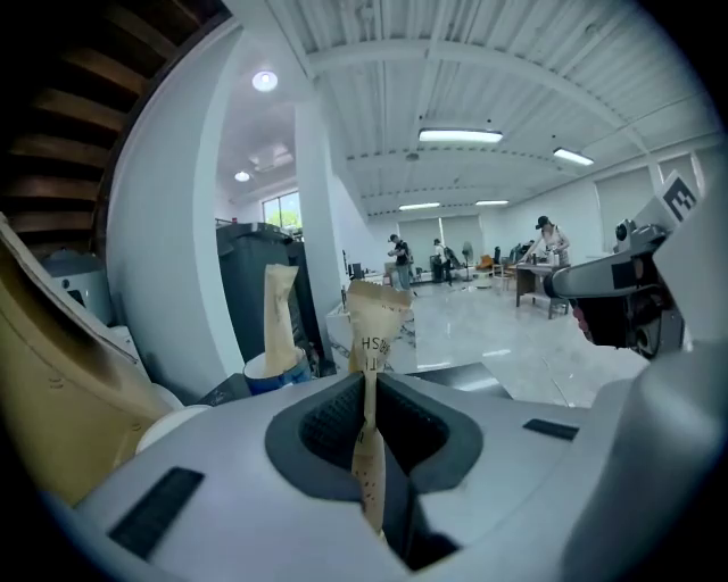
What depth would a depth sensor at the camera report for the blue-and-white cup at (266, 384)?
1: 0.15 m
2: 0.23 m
1
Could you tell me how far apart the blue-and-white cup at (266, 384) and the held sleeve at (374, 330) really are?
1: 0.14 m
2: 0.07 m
1
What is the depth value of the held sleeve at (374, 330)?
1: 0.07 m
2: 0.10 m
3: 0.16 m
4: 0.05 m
2
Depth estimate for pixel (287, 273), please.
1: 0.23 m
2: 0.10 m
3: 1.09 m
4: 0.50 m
1
